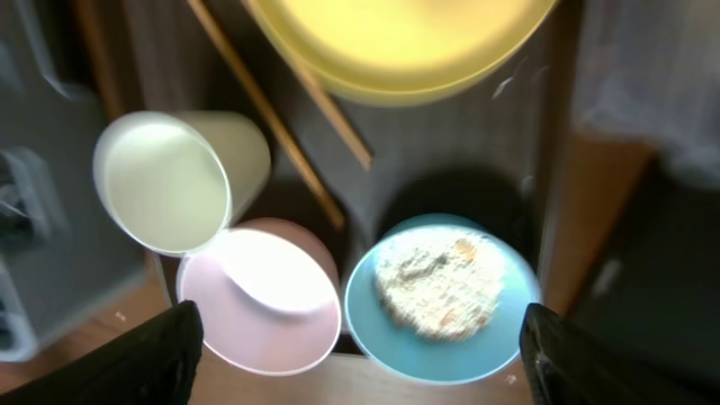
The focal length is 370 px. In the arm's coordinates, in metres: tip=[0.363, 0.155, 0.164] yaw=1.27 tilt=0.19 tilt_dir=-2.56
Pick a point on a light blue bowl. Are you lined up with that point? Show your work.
Light blue bowl: at (443, 363)
Going straight down, the gripper lands at: (393, 178)
Error right in the picture ≈ 0.043 m
Error up in the picture ≈ -0.127 m
Picture right, in the arm's axes = (cos(yaw), sin(yaw)) = (cos(1.27), sin(1.27)) = (0.296, 0.955)
Picture up, in the arm's axes = (-sin(yaw), cos(yaw)) = (-0.955, 0.296)
Move = error right × picture right + error up × picture up = 0.043 × (0.296, 0.955) + (-0.127) × (-0.955, 0.296) = (0.134, 0.003) m
Goal = tip + move = (0.363, 0.155) + (0.134, 0.003) = (0.497, 0.158) m
Length of the move = √(0.134² + 0.003²) = 0.134 m
Lined up (within 0.02 m)? 0.134 ≥ 0.02, so no
